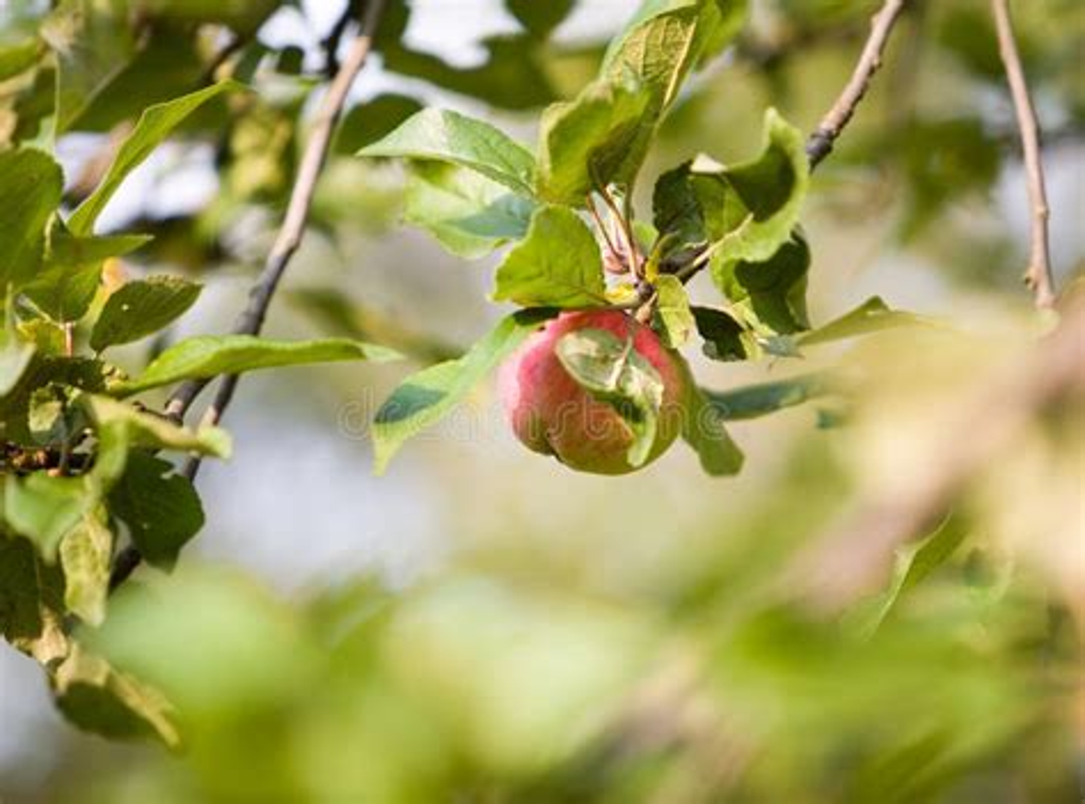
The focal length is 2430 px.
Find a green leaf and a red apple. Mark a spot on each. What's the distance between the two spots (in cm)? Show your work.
Green leaf: at (243, 358), depth: about 75.0 cm
Red apple: at (575, 406), depth: about 81.8 cm
Difference in the image plane: about 10.4 cm
Depth difference = 81.8 - 75.0 = 6.8 cm
Distance = sqrt(difference in the image plane^2 + depth difference^2) = sqrt(10.4^2 + 6.8^2) = 12.4 cm
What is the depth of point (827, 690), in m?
0.513
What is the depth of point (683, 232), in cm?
81.3
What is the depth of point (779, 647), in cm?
51.7
